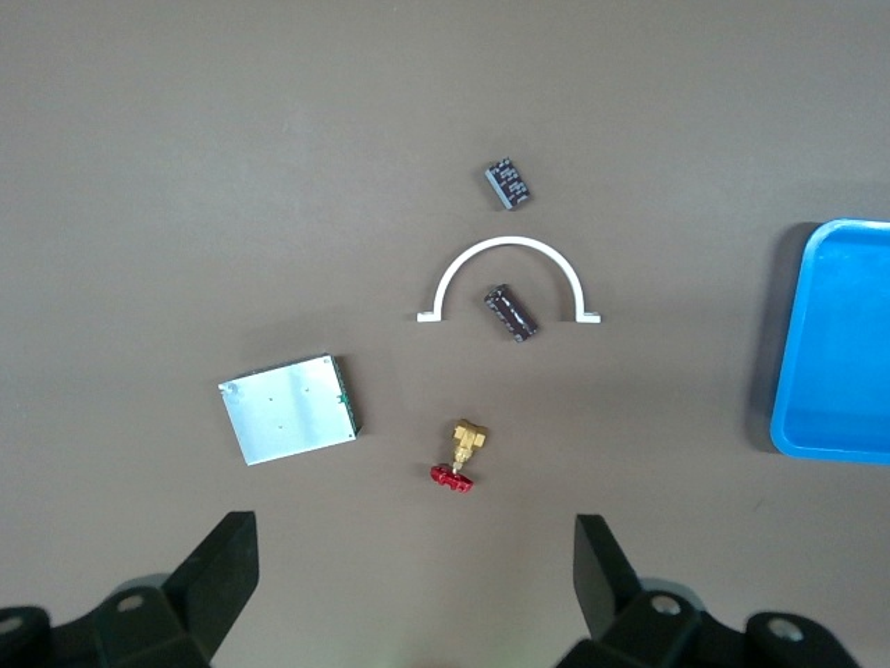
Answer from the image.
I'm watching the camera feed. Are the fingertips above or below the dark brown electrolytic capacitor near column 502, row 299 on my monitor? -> Below.
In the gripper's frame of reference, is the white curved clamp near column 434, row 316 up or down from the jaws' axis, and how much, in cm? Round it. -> Up: 5 cm.
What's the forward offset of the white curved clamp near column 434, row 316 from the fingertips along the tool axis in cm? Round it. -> About 43 cm.
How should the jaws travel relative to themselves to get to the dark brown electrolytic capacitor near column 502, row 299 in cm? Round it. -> Right: 7 cm; up: 7 cm; forward: 43 cm.
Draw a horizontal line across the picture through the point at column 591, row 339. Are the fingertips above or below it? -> Below.
